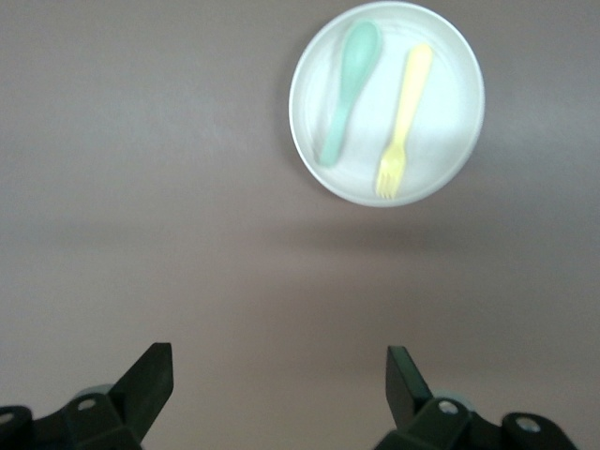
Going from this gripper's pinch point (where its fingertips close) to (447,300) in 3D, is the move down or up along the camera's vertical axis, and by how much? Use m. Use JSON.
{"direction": "down", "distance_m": 0.026}

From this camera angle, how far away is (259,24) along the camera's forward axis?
1.227 ft

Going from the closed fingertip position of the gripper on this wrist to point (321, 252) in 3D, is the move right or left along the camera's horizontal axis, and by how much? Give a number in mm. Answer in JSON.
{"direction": "right", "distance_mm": 32}

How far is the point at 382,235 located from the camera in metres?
0.427

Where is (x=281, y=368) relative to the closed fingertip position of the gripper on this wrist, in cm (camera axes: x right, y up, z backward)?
(-1.7, -11.9, -30.4)

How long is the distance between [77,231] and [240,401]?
0.975 feet

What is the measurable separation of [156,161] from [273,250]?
0.166m

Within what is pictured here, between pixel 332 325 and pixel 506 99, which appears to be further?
pixel 332 325

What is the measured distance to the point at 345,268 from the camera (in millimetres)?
436

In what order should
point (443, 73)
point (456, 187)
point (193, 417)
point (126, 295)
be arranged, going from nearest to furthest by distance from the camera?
point (443, 73), point (456, 187), point (126, 295), point (193, 417)

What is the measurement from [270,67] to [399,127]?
15.2cm

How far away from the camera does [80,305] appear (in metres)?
0.448

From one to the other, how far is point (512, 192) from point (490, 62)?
0.145 m

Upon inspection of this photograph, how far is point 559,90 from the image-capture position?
0.387 metres

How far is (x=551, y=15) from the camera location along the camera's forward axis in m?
0.371

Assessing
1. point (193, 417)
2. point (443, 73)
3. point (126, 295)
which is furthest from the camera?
point (193, 417)

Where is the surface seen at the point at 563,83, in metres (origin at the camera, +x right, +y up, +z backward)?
(0.280, 0.156, -0.386)

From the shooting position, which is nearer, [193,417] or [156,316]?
[156,316]

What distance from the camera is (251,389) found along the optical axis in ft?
1.563

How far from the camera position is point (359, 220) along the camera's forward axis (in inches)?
16.65

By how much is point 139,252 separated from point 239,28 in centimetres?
27.5

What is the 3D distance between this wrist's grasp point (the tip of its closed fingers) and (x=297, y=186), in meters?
0.273

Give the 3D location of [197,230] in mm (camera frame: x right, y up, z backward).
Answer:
(-124, -1, -425)

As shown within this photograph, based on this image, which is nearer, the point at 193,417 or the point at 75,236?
the point at 75,236

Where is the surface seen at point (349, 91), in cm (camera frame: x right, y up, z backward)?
(4.8, 14.4, -37.9)

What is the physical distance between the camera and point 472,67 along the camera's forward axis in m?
0.372

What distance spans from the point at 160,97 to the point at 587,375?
2.055ft
